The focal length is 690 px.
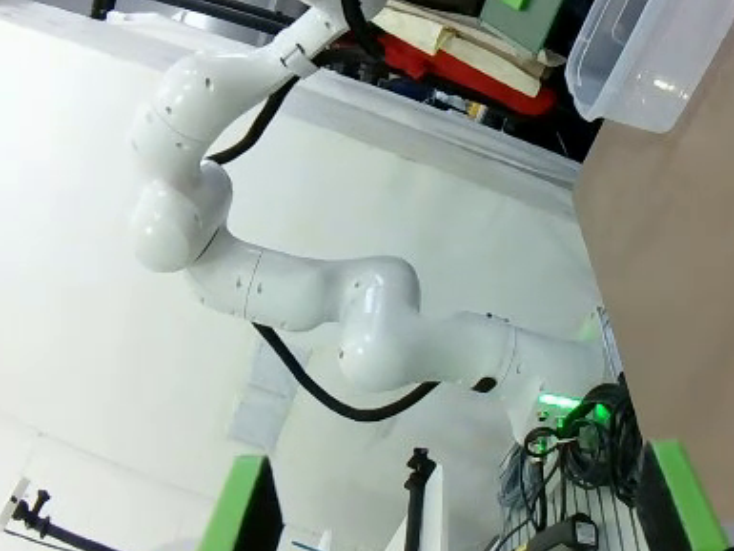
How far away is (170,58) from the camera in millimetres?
2004

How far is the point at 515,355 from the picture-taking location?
0.970m

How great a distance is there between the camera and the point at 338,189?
2025mm

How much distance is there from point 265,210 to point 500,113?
94.5 centimetres

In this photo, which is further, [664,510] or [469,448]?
[469,448]

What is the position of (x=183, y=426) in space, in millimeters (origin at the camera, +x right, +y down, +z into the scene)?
(-740, 597, 2655)

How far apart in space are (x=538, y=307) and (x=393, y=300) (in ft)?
4.105

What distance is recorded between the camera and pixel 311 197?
2.043m

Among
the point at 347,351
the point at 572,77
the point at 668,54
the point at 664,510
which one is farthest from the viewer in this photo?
the point at 347,351

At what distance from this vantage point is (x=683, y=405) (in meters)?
0.526

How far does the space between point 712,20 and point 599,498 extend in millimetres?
627

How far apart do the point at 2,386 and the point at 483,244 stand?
2147 mm

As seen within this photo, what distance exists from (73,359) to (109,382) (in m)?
0.172

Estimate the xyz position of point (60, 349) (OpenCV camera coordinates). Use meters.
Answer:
(-1.220, 0.291, 2.541)

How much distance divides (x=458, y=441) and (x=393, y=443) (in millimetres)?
231

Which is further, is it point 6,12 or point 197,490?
point 197,490

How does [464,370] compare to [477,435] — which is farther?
[477,435]

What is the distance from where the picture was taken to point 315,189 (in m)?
2.032

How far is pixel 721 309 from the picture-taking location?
0.513 m

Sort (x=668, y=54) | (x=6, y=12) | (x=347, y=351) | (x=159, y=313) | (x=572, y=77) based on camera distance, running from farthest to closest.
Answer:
(x=159, y=313), (x=6, y=12), (x=347, y=351), (x=572, y=77), (x=668, y=54)

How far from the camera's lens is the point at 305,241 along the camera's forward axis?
2123 millimetres

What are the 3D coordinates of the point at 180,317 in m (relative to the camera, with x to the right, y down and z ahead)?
(-0.656, 0.146, 2.356)

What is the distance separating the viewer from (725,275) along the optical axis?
52.4 centimetres
